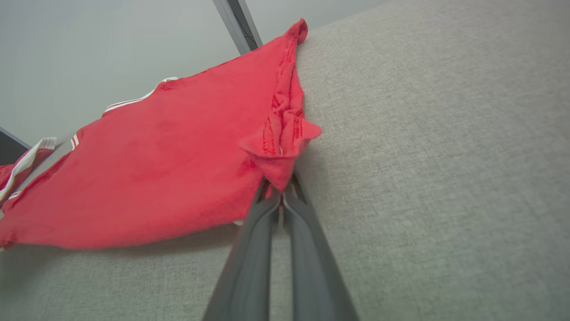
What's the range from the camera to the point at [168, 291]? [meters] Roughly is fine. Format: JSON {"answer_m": 0.14}
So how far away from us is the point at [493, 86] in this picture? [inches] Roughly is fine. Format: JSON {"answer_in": 6}
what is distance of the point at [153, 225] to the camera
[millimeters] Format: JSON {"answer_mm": 162}
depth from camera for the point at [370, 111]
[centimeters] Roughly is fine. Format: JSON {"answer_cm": 17}
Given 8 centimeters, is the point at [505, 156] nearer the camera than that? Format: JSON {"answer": false}
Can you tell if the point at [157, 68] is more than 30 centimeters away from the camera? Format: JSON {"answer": true}
